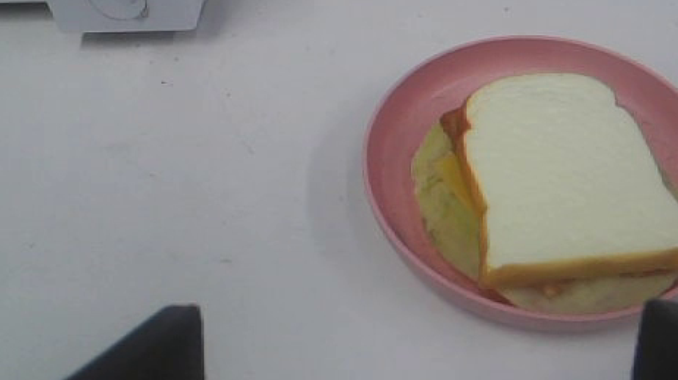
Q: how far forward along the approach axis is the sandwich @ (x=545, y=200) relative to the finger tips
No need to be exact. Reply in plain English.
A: About 24 cm, forward only.
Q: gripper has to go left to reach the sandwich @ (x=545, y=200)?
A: no
